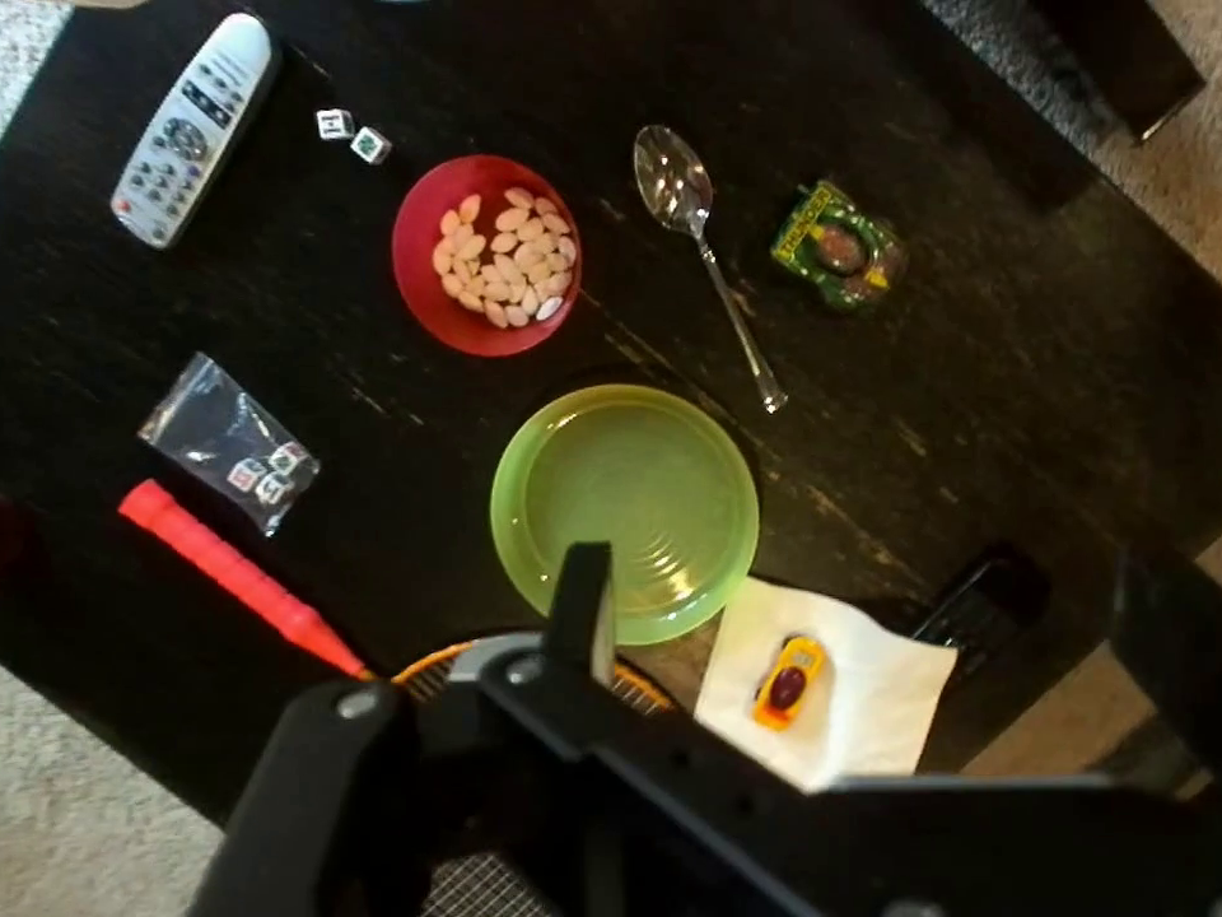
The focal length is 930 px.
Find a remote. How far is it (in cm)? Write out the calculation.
Position in the image: (196, 126)
Endpoints: (159, 105), (232, 149)
Apparent size = √((232 − 159)² + (149 − 105)²) = 85 px
True size ≈ 5.3 cm
Depth = focal length × true size ÷ apparent size = 930 × 5.3 ÷ 85 = 58.0 cm
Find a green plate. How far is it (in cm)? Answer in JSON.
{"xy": [623, 498], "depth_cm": 66.4}
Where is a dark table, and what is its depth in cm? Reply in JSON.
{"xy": [1017, 344], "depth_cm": 60.4}
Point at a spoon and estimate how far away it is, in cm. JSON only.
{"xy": [704, 241], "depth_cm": 60.4}
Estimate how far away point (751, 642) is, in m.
0.69
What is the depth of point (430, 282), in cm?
62.7
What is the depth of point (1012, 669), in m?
0.67
